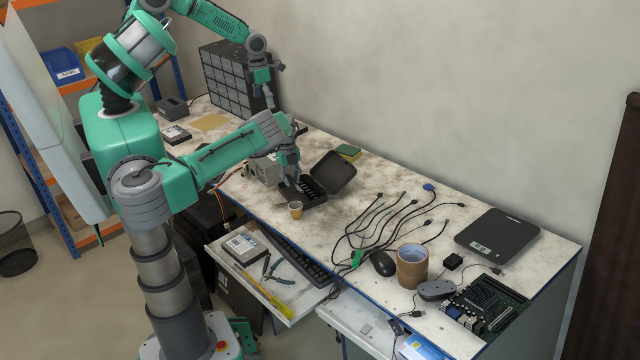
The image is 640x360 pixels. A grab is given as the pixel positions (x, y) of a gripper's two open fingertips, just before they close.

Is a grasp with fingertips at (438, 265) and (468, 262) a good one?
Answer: Yes

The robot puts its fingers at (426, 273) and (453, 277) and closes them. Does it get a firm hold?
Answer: No

